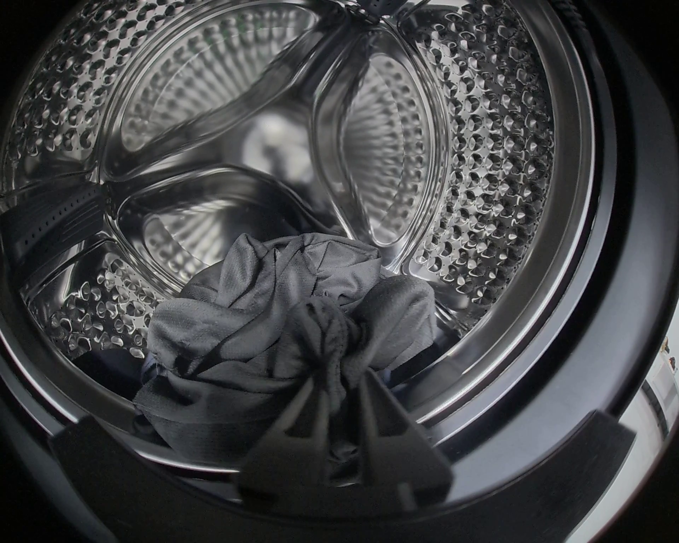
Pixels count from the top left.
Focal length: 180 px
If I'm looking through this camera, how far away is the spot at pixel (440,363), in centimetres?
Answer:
That's 9.9 centimetres.
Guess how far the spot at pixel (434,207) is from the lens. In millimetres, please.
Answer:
Maybe 260 millimetres.
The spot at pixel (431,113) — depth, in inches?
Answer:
7.9 inches.
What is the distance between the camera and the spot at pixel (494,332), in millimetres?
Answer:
Around 87 millimetres.
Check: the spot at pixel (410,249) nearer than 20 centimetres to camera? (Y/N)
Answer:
N
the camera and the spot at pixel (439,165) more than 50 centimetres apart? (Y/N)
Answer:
N
